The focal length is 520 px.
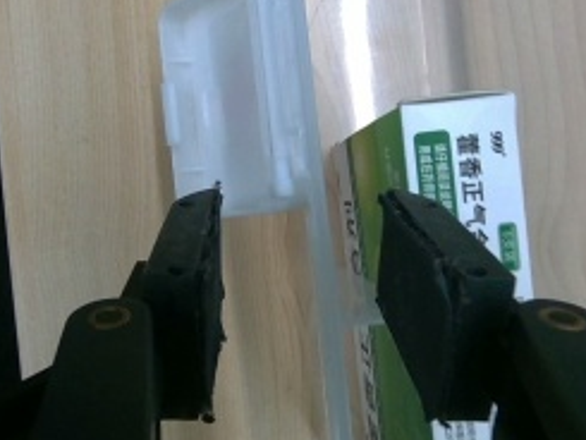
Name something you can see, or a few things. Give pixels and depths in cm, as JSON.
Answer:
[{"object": "green-and-white carton", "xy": [455, 185], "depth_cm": 12.6}, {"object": "latch", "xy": [230, 120], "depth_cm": 14.8}]

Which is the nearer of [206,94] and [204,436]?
[206,94]

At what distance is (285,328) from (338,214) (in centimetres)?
5.3

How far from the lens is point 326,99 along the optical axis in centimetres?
21.9

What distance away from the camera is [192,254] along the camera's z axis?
0.080 metres

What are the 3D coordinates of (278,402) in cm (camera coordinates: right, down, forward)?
(-0.6, 7.7, 22.1)

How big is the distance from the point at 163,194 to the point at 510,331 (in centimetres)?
16.5

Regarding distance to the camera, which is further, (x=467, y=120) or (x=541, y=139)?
(x=541, y=139)

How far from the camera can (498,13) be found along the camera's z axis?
22.4 cm

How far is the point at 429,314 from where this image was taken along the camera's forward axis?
8.3cm

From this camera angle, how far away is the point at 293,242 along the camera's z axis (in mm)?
219

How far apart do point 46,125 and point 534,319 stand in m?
0.199

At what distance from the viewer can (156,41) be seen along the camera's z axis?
0.212 meters

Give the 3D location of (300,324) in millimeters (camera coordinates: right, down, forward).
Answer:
(3, 44, 221)

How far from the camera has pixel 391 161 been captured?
0.449 ft

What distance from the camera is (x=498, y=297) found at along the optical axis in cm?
7.4

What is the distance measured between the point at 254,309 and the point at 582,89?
0.552 ft

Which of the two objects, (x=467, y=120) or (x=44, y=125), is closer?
(x=467, y=120)
